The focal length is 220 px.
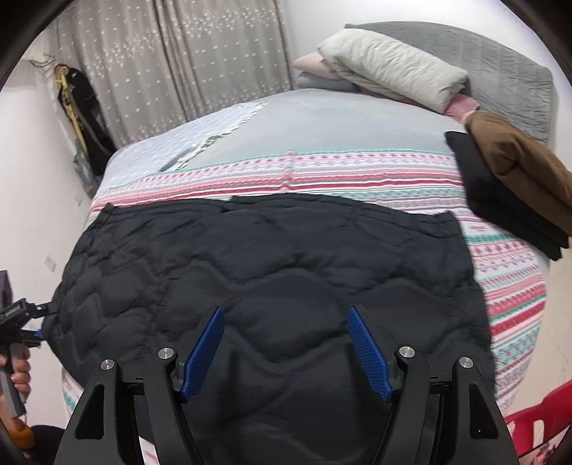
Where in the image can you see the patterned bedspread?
(507, 285)

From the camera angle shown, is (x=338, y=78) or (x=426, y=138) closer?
(x=426, y=138)

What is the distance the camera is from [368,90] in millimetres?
1004

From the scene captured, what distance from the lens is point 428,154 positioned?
44.7 centimetres

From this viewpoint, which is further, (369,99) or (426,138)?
(369,99)

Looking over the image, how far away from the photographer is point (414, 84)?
746mm

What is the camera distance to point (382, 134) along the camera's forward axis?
543 mm

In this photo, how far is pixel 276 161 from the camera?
46.6 cm

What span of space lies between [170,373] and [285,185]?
37.3 cm

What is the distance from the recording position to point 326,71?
1052mm

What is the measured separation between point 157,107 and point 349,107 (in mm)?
1697

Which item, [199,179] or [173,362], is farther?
[199,179]

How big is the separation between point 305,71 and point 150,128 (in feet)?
4.653

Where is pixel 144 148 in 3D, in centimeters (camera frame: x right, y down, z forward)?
(-68.6, -48.9, 82.0)

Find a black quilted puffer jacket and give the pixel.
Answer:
(271, 258)

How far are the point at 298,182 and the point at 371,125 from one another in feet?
1.460

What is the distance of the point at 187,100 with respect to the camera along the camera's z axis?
1539mm

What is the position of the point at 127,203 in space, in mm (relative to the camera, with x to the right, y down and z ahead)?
(-420, -122, 460)

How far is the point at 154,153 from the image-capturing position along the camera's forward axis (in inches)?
27.84
